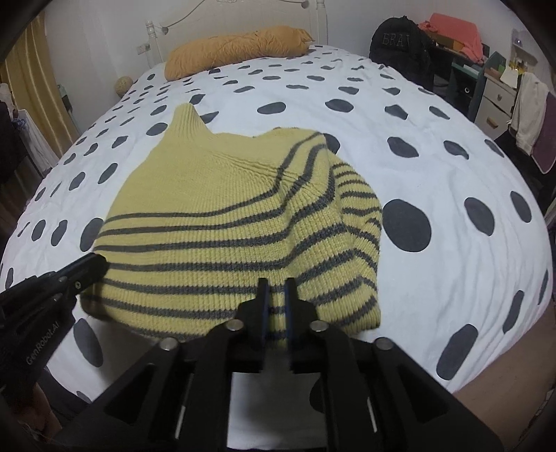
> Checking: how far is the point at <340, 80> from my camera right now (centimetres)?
53.6 cm
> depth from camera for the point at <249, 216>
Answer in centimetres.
15.2 cm
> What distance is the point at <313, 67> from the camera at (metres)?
0.678 m
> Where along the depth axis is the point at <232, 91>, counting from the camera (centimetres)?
49.9 cm
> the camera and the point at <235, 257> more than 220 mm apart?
no
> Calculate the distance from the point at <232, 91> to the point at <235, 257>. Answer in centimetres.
55.0 cm
